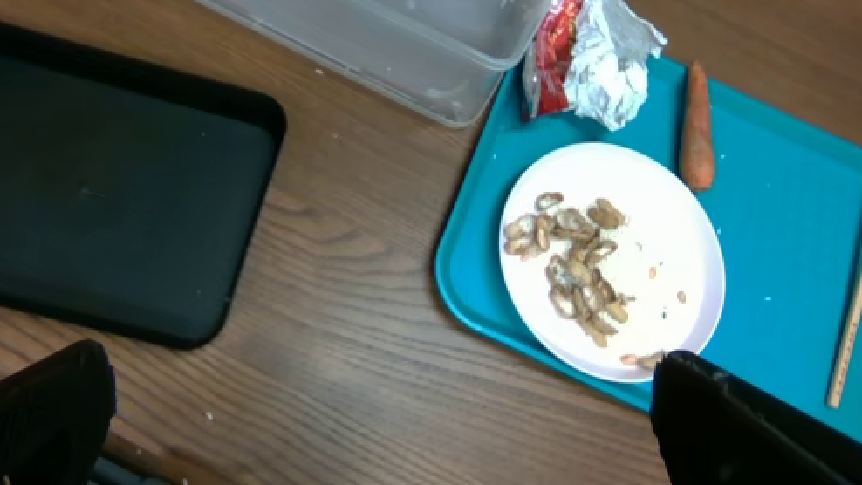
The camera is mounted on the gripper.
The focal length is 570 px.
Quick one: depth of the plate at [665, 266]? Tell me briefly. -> The depth is 451 millimetres.
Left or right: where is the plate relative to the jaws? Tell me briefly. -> Looks like right.
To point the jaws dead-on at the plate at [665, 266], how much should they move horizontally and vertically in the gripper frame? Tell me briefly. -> Go 224 millimetres right and 193 millimetres down.
